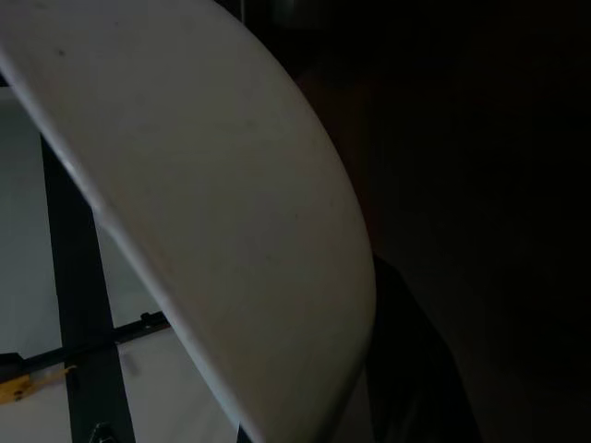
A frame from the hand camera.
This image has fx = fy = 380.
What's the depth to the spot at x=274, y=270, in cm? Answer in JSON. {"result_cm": 6.1}
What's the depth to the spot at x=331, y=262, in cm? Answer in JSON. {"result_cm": 6.6}
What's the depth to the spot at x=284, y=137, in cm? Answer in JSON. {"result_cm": 6.8}
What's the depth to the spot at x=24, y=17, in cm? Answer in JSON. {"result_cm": 6.2}
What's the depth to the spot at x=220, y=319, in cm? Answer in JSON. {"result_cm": 5.7}
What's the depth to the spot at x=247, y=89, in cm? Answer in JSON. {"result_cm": 6.8}
